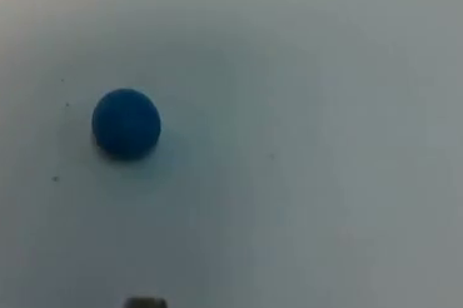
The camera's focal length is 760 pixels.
Does the ball fit in 2 cm of space side to side?
Answer: No.
What's the camera's distance to the ball (cm)?
Answer: 45.3 cm.
